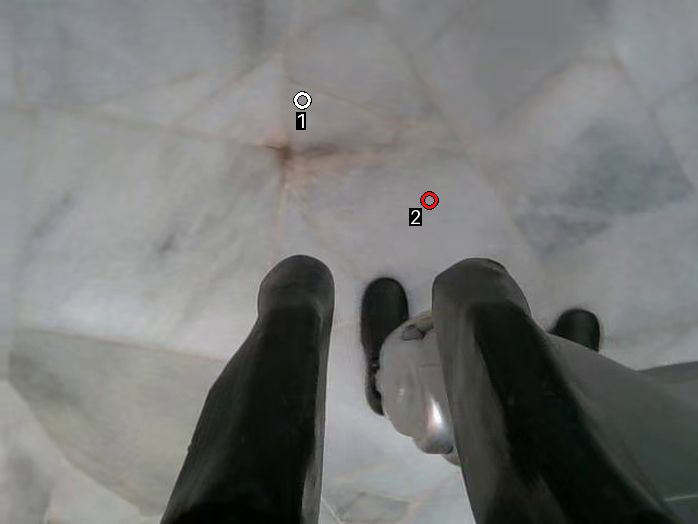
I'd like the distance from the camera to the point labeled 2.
61.5 cm
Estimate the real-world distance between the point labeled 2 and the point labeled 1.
22.2 cm
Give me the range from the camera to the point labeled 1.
60.7 cm
